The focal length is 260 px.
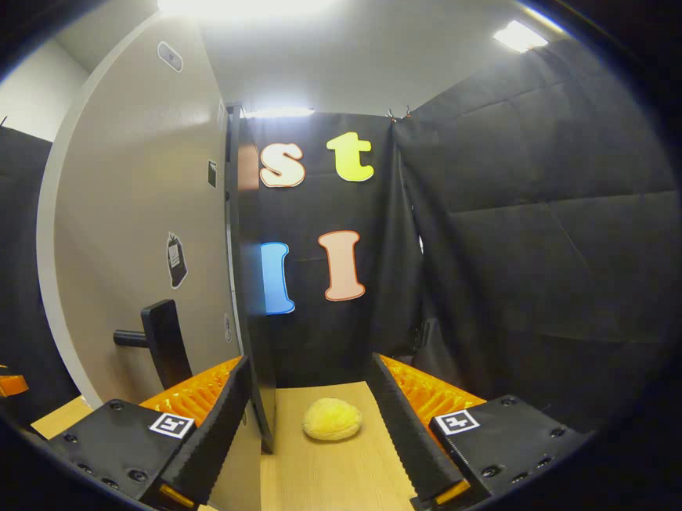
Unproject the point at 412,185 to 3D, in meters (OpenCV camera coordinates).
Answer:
(0.305, -0.330, 0.984)

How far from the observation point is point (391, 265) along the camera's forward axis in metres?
1.021

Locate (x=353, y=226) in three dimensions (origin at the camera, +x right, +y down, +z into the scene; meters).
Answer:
(0.053, -0.134, 1.018)

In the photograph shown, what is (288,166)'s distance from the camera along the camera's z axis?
0.944 metres

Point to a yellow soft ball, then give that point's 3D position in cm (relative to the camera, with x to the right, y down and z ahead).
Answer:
(332,419), at (-0.5, 49.8, 53.6)

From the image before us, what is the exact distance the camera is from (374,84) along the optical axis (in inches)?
37.82

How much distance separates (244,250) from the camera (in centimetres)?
40.0

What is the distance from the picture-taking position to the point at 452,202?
0.786 meters

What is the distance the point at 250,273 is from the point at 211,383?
36.9 cm

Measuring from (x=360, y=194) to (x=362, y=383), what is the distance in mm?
871

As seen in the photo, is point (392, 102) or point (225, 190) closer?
point (225, 190)

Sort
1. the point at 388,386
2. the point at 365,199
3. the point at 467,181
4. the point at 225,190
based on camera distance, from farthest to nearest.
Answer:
the point at 365,199
the point at 467,181
the point at 225,190
the point at 388,386

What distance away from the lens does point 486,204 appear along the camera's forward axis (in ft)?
2.164

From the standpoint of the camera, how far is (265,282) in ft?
2.843

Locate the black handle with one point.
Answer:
(158, 343)

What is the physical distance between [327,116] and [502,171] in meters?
0.843

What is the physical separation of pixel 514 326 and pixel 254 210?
0.776 m

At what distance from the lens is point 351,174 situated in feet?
3.392

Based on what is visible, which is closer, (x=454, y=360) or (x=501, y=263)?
(x=501, y=263)
